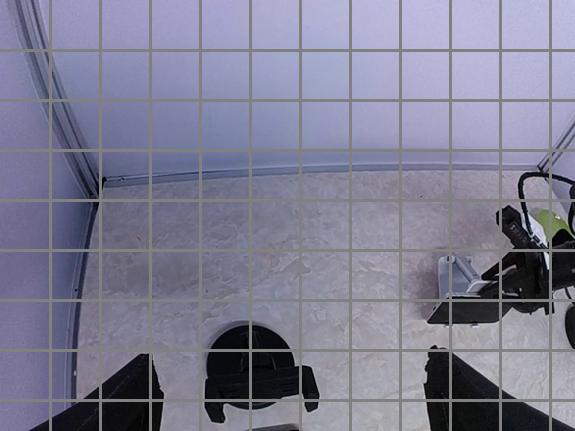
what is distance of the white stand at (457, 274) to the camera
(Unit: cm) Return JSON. {"value_cm": 42.4}
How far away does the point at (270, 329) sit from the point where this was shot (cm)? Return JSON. {"value_cm": 41.0}
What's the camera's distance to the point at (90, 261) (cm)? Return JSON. {"value_cm": 43.2}
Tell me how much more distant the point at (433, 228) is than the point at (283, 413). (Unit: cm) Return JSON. {"value_cm": 20.2}
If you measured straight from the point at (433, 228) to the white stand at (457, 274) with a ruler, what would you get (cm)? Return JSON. {"value_cm": 13.9}
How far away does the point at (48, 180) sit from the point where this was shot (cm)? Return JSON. {"value_cm": 39.0}
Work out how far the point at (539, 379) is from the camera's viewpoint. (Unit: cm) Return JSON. {"value_cm": 37.4}
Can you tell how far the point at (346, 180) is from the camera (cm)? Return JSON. {"value_cm": 59.0}
